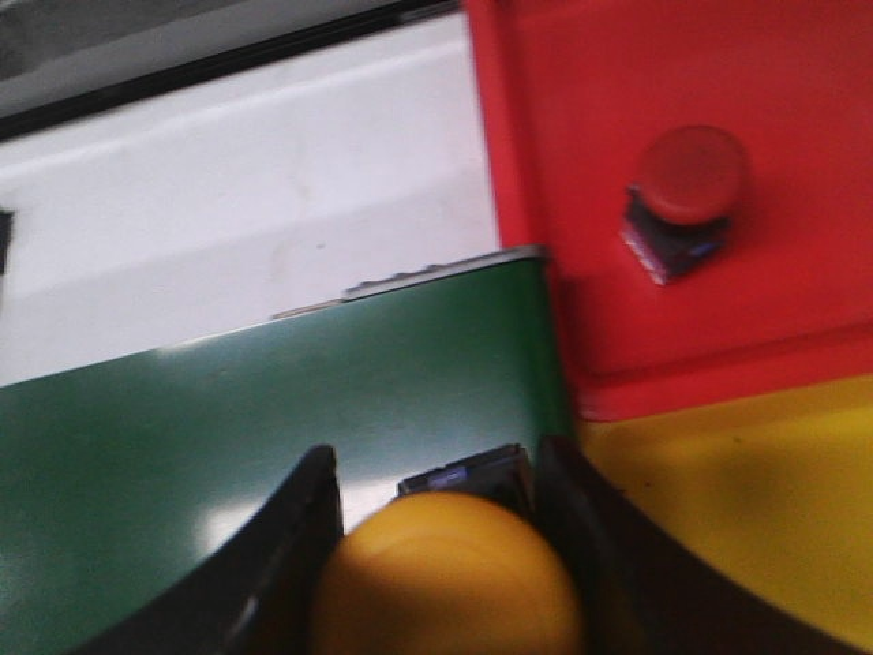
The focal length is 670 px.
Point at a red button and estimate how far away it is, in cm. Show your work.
Pixel: (692, 173)
Edges: (678, 128), (707, 220)
Size in the image = √((707 − 678)² + (220 − 128)²) = 96 px
Real size ≈ 3.6 cm
Distance from the camera = focal length × real size / size in the image = 670 × 3.6 / 96 = 25.1 cm
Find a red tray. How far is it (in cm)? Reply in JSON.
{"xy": [583, 81], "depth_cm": 34.4}
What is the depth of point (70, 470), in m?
0.273
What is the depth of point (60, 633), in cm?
25.8
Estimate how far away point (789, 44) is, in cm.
32.8
